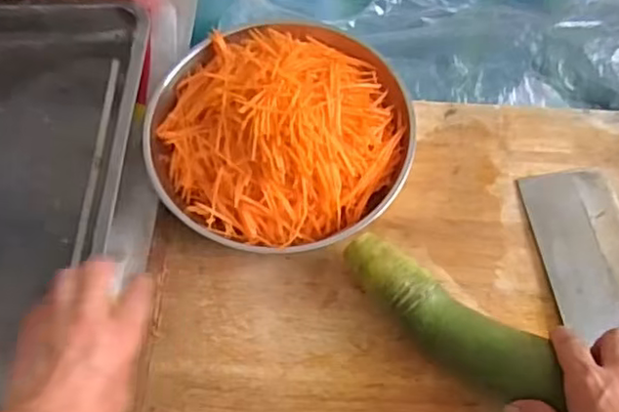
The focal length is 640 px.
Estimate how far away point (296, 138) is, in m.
0.554
